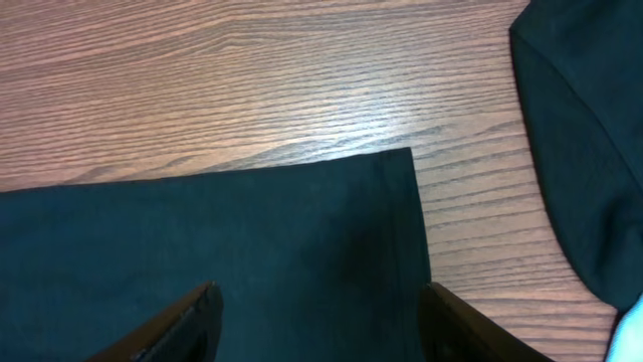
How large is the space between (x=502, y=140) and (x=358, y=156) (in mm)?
100

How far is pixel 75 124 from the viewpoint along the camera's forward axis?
0.888 feet

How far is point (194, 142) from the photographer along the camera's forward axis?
0.837ft

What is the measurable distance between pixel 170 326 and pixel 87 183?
10.22 inches

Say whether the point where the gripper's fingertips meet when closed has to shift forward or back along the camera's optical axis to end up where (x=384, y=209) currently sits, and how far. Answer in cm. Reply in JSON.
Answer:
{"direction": "forward", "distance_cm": 13.9}

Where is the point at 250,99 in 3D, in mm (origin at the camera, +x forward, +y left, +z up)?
(250, 52, 62)

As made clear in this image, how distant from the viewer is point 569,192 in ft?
0.69

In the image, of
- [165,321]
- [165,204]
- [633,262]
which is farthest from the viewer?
[165,204]

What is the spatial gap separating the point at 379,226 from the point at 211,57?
0.600 feet

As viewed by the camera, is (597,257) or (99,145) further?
(99,145)

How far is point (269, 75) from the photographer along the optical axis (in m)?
0.25

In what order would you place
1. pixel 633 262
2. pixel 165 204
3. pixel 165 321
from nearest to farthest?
pixel 165 321 → pixel 633 262 → pixel 165 204

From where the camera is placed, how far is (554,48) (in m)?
0.21

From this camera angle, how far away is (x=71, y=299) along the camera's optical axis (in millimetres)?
267

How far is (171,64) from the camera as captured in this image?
260mm

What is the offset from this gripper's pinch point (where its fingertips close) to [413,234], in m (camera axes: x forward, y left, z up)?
(0.135, -0.067, -0.004)

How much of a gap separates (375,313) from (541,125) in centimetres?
17.0

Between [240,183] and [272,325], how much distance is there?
0.358 feet

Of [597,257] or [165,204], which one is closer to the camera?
[597,257]

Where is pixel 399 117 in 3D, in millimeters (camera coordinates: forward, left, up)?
(234, -58, 45)

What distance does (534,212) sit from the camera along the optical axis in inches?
8.63

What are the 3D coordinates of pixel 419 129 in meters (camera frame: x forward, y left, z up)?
(0.231, -0.072, 0.036)

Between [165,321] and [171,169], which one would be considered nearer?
[165,321]

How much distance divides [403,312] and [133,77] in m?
0.28

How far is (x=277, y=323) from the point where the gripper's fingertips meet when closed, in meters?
0.17

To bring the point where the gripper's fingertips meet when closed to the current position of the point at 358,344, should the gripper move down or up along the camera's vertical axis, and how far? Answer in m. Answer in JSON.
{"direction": "down", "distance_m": 0.084}

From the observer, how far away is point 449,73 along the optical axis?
9.03 inches
